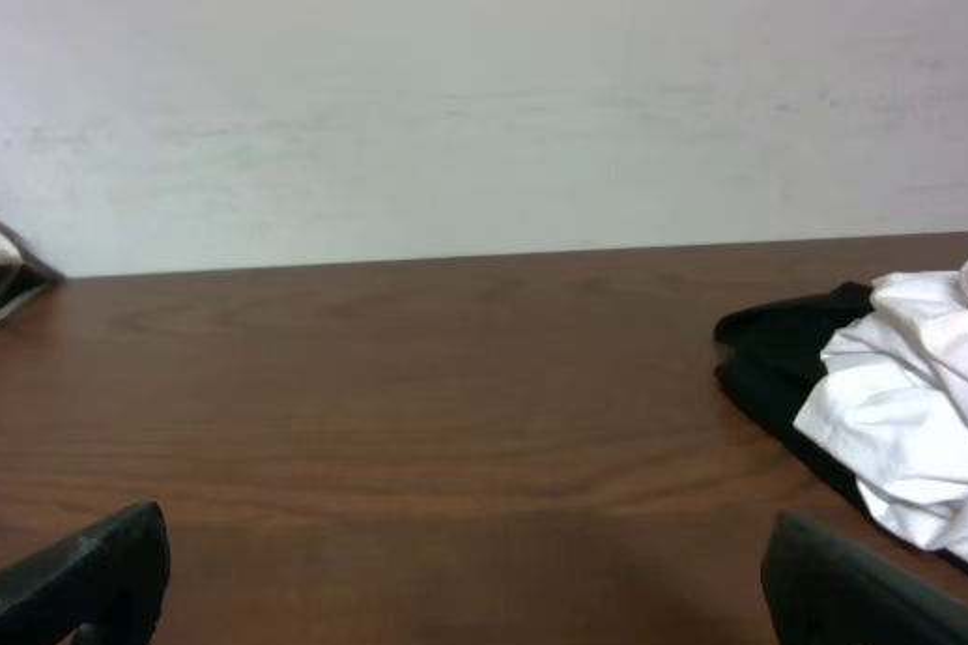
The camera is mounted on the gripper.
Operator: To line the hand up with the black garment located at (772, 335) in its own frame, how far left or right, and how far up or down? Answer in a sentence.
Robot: To line the gripper up with the black garment located at (772, 335) in its own frame, it should move 194 mm right and 90 mm down.
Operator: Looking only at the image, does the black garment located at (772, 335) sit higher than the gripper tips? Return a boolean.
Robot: True.
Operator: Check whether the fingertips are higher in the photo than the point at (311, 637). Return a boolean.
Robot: True.
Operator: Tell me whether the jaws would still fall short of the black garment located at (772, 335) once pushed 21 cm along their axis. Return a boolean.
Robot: True
